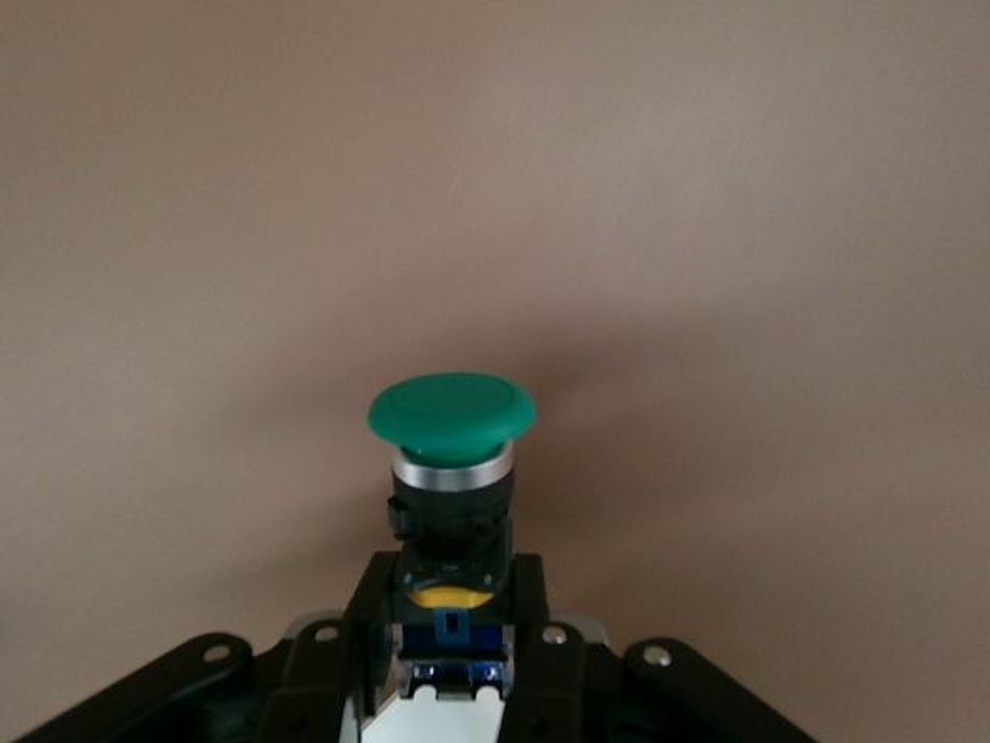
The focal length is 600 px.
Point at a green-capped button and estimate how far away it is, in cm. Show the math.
Pixel: (452, 418)
Endpoints: (368, 419), (532, 419)
Size in the image = 532 - 368 = 164 px
Physical size ≈ 3.8 cm
Depth = focal length * physical size / size in the image = 600 * 3.8 / 164 = 13.9 cm
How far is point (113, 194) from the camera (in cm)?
30.8
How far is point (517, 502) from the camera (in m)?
0.30
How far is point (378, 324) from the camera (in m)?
0.30
